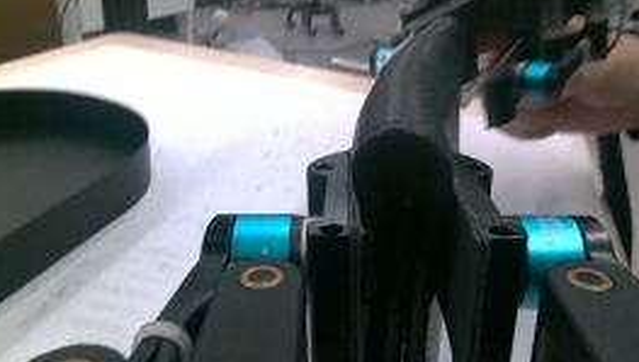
the wallet @ (x=414, y=181) camera distance (centimeters): 8.9
the spot at pixel (x=516, y=195) camera distance (centimeters): 36.5
the spot at pixel (x=285, y=59) camera distance (centimeters): 202.5
